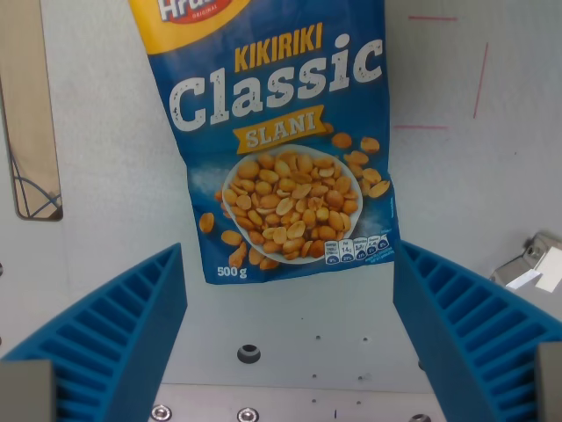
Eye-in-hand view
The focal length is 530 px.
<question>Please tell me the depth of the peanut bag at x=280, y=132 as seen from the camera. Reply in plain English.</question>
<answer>The peanut bag at x=280, y=132 has a depth from the camera of 267 mm.</answer>
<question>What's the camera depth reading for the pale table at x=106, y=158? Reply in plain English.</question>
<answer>Looking through the camera, the pale table at x=106, y=158 is about 291 mm away.</answer>
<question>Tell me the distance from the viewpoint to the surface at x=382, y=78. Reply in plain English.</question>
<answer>From the lens, the surface at x=382, y=78 is about 254 mm away.</answer>
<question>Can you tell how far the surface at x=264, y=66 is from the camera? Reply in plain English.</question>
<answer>The camera sees the surface at x=264, y=66 at a depth of 257 mm.</answer>
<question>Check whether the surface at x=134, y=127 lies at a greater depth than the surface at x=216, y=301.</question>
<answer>No.</answer>
